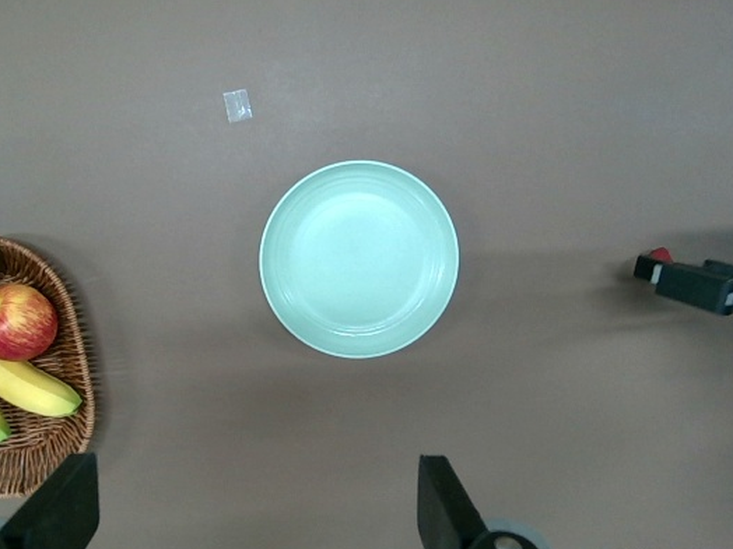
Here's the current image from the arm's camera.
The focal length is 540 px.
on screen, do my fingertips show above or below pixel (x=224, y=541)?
Above.
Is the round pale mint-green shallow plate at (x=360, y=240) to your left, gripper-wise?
no
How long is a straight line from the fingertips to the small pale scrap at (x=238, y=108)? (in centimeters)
approx 44.2 cm
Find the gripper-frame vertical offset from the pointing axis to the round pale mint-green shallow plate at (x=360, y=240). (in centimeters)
Up by 4.9 cm.
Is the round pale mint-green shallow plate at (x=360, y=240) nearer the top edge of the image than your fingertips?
Yes.
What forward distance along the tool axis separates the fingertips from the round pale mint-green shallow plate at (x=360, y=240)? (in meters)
Approximately 0.398 m.
